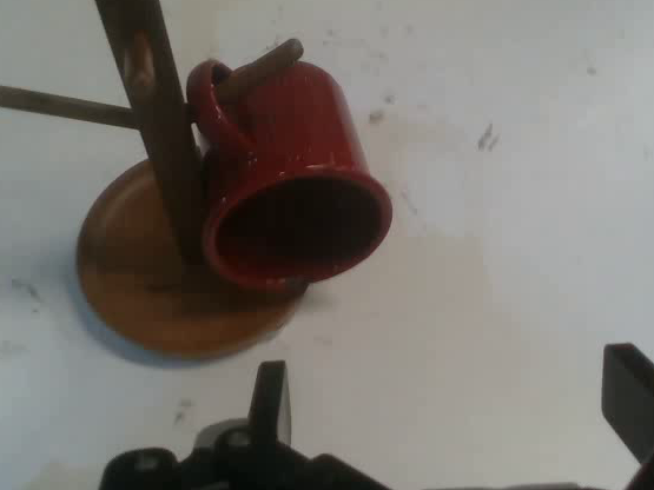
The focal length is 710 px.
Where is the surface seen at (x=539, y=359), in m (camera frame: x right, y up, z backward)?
(0.126, -0.069, -0.428)

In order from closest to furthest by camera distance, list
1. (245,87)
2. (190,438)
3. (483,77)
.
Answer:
(245,87) → (190,438) → (483,77)

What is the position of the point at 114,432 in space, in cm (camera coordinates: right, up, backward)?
(-12.0, -10.7, -40.2)

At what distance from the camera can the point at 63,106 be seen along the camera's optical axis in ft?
1.028

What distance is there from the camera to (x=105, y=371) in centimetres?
41.9

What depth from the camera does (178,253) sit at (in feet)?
1.447

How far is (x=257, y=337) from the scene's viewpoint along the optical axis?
16.59 inches

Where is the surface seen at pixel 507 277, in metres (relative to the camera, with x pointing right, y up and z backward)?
(0.114, -0.021, -0.452)

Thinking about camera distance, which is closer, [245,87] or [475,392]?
[245,87]

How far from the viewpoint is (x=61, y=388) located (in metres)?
0.413

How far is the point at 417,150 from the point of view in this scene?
0.497 meters

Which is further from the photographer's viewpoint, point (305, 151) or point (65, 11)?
point (65, 11)

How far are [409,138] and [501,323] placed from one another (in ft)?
0.482

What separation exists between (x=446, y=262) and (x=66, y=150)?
10.57 inches

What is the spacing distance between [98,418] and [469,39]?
376 millimetres

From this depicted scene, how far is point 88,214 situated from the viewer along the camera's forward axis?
1.460 feet

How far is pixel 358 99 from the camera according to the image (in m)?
0.518

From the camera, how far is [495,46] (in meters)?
0.544

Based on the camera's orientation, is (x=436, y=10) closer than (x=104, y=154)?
No

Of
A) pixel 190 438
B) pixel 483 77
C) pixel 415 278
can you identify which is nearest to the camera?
pixel 190 438

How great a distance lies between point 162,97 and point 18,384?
8.33 inches

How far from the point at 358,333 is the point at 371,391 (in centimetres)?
3.7

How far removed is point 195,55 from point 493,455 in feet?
1.145
